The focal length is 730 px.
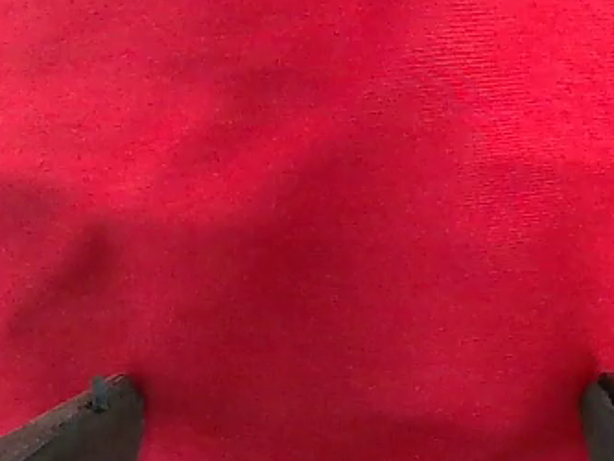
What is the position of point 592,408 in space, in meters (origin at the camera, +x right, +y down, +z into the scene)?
(0.056, 0.035, 0.135)

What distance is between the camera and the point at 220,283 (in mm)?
142

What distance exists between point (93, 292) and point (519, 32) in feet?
0.309

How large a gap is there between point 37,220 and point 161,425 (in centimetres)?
4.8

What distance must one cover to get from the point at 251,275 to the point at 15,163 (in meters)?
0.048

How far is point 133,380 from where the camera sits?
0.147m

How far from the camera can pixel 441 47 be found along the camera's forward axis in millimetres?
128

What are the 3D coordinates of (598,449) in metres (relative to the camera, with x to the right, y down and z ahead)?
(0.056, 0.042, 0.133)

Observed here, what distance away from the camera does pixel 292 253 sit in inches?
5.49

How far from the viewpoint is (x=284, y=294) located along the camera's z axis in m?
0.141

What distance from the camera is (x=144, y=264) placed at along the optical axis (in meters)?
0.142

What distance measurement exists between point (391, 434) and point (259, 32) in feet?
0.269

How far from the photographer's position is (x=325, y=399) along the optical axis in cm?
14.5

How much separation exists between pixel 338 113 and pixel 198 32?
0.029 meters

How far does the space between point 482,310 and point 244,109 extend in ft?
0.193

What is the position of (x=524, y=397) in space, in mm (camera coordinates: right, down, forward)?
(44, 34, 142)

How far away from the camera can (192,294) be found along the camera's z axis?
14.3 centimetres

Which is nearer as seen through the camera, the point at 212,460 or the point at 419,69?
the point at 419,69

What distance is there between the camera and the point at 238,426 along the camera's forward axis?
14.9 cm
